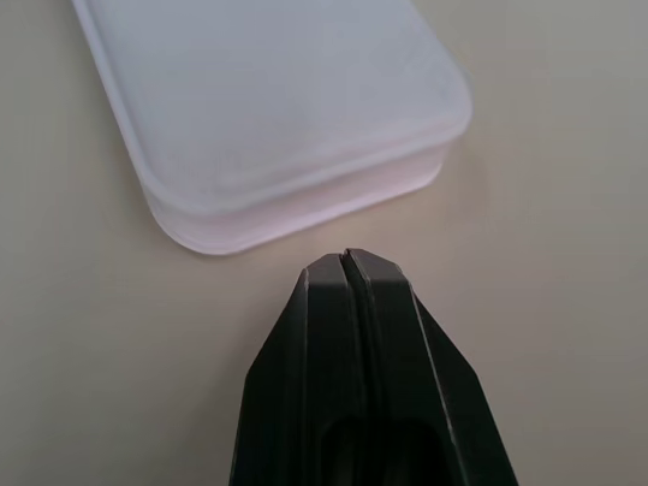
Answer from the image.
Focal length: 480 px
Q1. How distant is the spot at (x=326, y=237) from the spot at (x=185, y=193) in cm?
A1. 3.6

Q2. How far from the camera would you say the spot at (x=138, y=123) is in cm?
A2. 10.5

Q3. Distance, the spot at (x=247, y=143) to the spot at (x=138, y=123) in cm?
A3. 2.5

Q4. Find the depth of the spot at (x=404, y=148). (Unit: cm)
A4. 10.8

